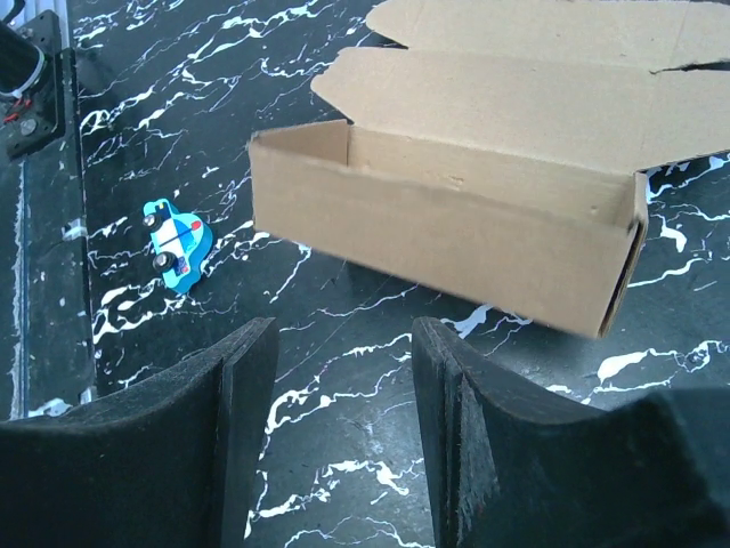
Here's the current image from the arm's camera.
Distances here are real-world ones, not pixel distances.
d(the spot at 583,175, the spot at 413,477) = 0.192 m
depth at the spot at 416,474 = 0.248 m
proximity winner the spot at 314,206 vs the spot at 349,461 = The spot at 314,206
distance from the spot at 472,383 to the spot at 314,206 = 0.150 m
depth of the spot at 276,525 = 0.264 m
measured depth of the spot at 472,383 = 0.084 m
